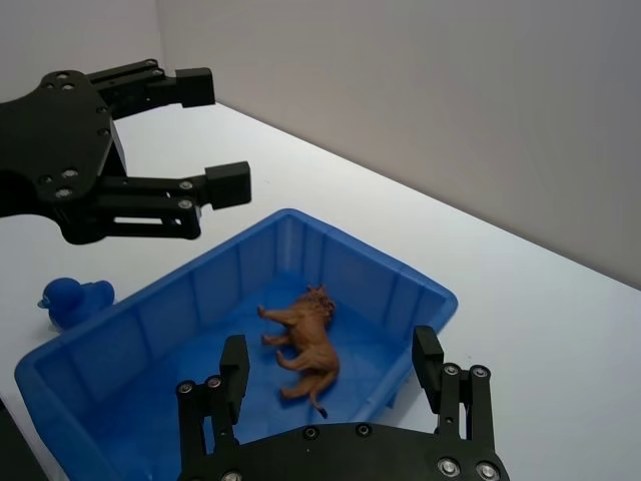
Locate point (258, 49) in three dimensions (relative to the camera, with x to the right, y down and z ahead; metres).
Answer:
(-0.097, -0.313, 0.641)

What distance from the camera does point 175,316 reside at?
30.7 cm

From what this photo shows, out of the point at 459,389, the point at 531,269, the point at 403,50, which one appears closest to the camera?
the point at 459,389

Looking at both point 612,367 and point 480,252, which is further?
point 480,252

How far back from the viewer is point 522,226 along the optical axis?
0.491 metres

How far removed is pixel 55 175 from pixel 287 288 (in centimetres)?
25.8

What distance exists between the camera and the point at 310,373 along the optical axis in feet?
1.012

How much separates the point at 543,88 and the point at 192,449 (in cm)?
45.8

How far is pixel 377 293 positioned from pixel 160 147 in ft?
1.433

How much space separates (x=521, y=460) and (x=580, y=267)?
0.263m

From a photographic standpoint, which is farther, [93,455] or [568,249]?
[568,249]

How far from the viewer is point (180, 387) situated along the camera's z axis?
0.147 meters

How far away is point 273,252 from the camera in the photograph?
1.234 ft

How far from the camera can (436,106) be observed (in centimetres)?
49.5

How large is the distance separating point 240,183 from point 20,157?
8.3cm

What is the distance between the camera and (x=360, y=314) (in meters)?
0.366

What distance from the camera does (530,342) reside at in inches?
14.31

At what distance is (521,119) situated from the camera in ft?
1.436

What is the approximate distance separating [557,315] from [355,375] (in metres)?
0.224

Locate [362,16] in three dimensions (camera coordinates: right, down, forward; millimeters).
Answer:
(56, -289, 505)

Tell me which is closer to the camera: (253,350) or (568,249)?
(253,350)

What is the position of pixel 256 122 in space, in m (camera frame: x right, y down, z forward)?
(-0.108, -0.207, 0.691)

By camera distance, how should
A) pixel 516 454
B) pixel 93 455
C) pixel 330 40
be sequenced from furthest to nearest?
pixel 330 40, pixel 516 454, pixel 93 455
